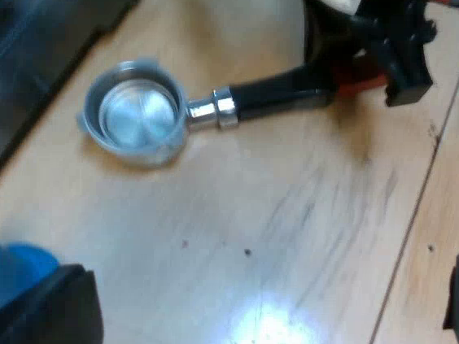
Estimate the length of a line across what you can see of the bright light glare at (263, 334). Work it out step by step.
Actual size ≈ 4.9 cm
Edge pixels: (230, 334), (315, 334)
Apparent size = 315 − 230 = 85 px
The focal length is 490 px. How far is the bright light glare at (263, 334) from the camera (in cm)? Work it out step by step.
Distance from the camera = focal length × actual size / apparent size = 490 × 4.9 / 85 = 28.2 cm
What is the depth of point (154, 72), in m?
0.311
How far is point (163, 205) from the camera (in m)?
0.309
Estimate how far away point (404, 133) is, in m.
0.346
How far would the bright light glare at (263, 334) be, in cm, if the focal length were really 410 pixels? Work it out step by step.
Distance from the camera = focal length × actual size / apparent size = 410 × 4.9 / 85 = 23.6 cm
